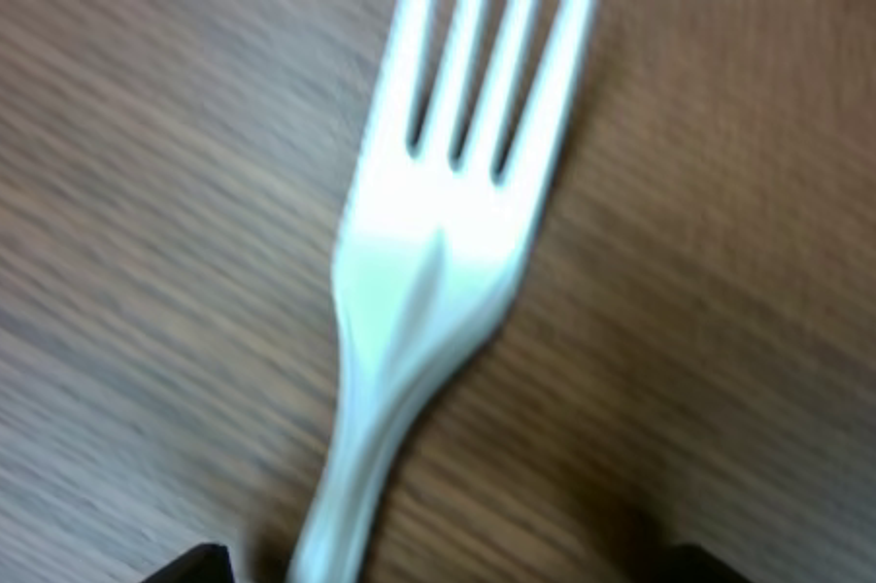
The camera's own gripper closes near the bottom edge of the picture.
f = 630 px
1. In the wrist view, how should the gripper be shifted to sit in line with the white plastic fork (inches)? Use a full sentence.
You point straight at the white plastic fork after moving 0.0 inches left and 1.9 inches up.
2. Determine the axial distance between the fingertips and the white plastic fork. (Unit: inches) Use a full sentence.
The approach-axis offset between the TCP and the white plastic fork is 0.8 inches.
